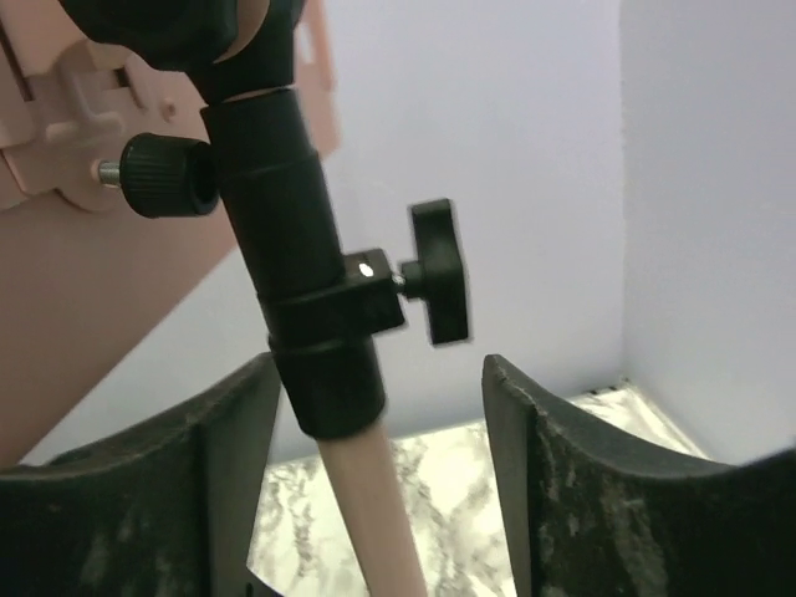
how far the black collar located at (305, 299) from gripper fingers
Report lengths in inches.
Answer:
About 1.9 inches straight-line.
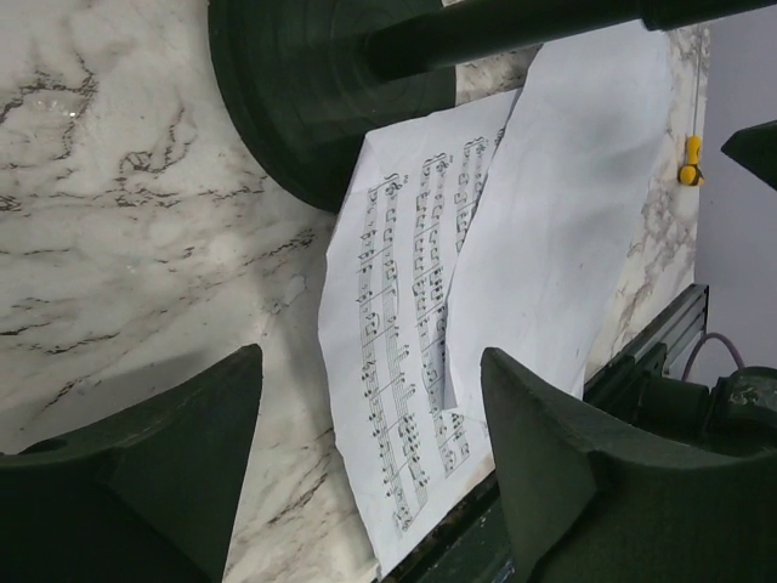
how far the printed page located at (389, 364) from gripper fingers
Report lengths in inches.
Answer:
About 2.7 inches straight-line.
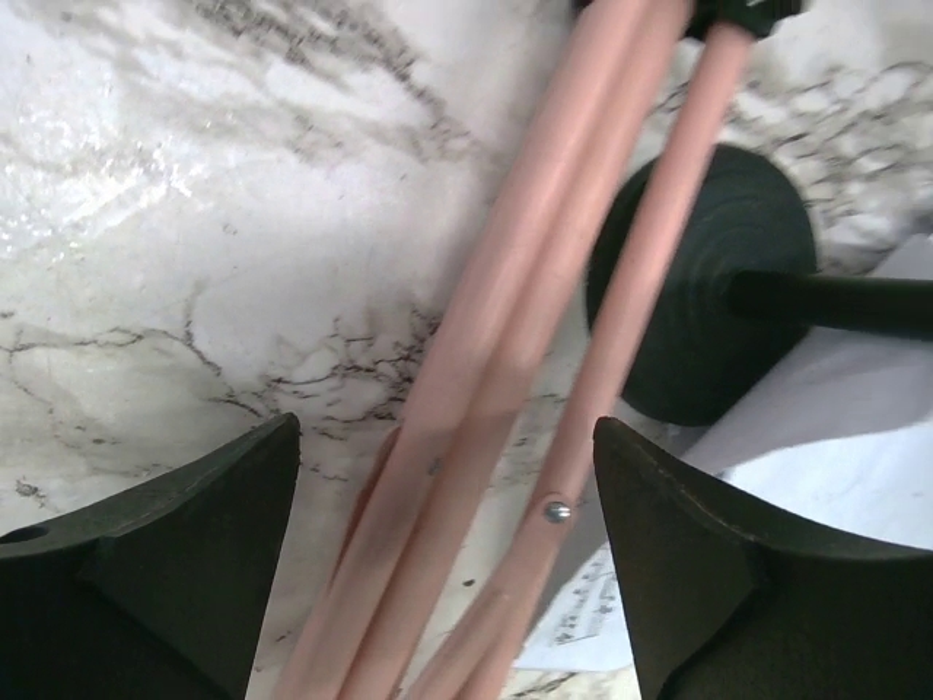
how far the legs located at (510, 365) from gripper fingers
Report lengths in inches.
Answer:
About 1.0 inches straight-line.
